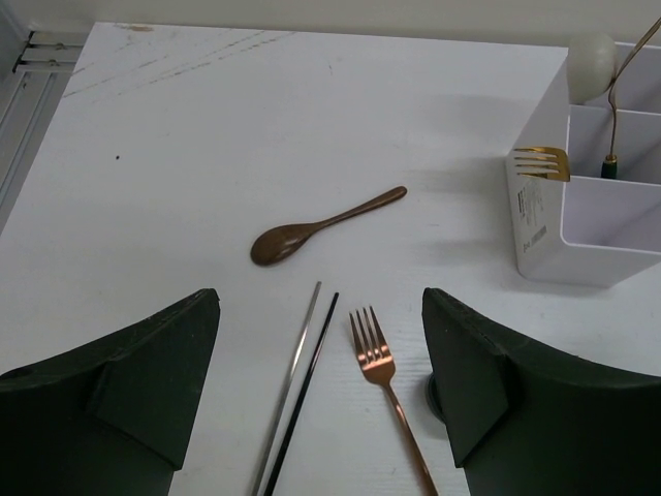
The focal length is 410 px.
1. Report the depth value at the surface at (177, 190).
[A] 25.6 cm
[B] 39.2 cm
B
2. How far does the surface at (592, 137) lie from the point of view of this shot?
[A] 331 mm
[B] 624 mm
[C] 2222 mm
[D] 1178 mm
A
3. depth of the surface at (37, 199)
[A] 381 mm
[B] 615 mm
A
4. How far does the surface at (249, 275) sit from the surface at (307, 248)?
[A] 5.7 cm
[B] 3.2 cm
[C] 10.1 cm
A
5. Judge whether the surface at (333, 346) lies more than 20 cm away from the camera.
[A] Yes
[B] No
A
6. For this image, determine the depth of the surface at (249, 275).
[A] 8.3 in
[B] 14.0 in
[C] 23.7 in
B
